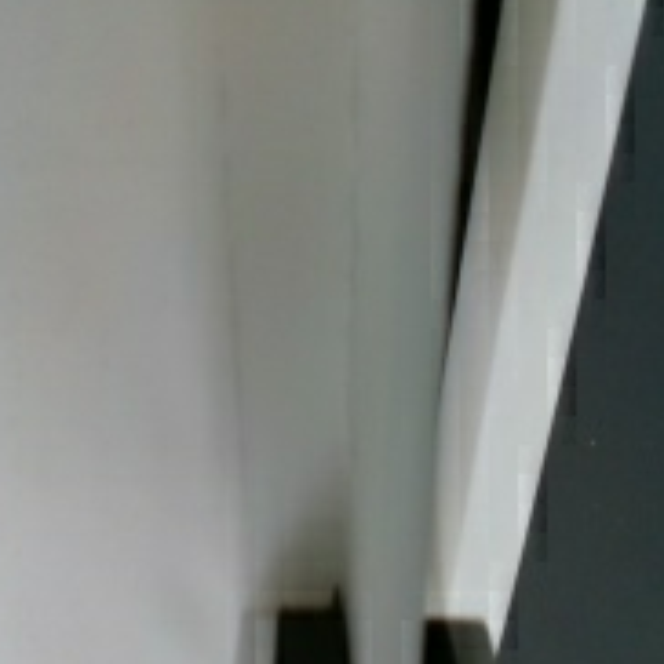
### What's the camera depth reading for the spot at column 516, row 311? Measure in centimeters.
16.0 cm

### I want to know how far the spot at column 552, row 129 is from the camera. Measure in centimeters.
14.4 cm

### Guess how far the spot at column 523, row 23 is from the lens. Measure in centimeters.
14.6 cm

### Say the depth of the spot at column 596, row 556. Measure in centimeters.
22.1 cm

### Where along the depth axis is the spot at column 662, row 271, counting from the camera? Measure in centimeters.
18.7 cm

### Is it the spot at column 600, row 352 or the spot at column 567, row 74 that's farther from the camera?
The spot at column 600, row 352

